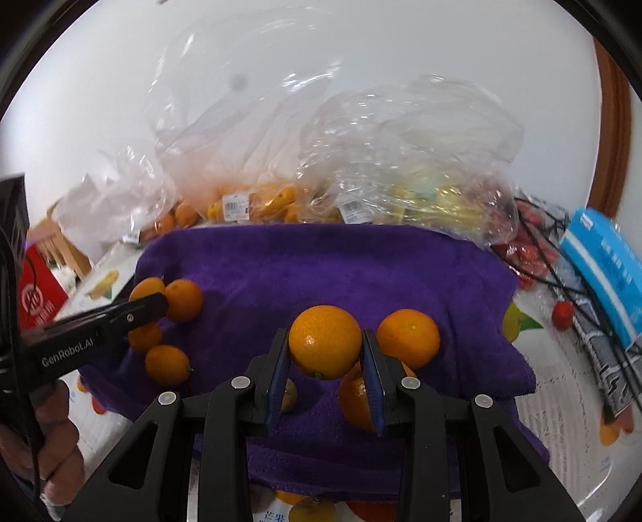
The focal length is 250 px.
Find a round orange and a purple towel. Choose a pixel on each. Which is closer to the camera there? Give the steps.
Round orange: at (324, 339), depth ≈ 10.0 cm
Purple towel: at (259, 276), depth ≈ 23.6 cm
Compare the depths: 10.0 < 23.6
Closer: round orange
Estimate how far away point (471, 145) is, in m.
0.142
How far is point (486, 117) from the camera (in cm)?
10.2
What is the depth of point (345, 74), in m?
0.272
